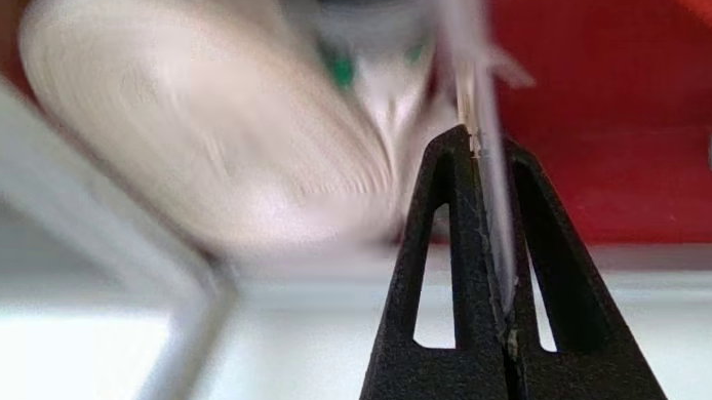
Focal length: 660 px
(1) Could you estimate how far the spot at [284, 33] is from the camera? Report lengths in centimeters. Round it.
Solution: 39 cm
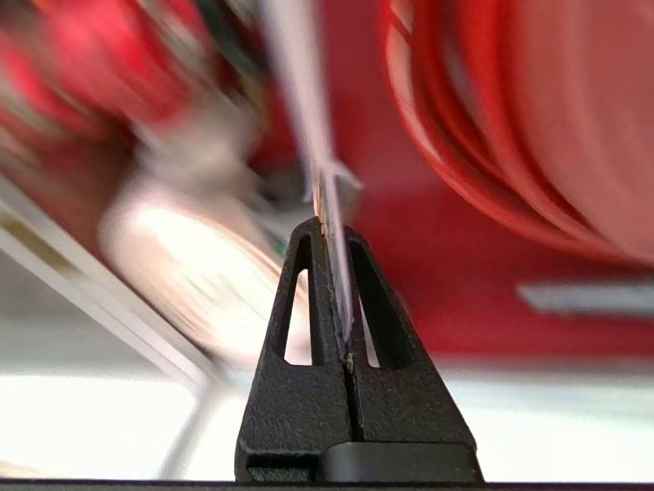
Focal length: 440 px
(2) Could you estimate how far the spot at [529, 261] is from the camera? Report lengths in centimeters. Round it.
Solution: 54 cm
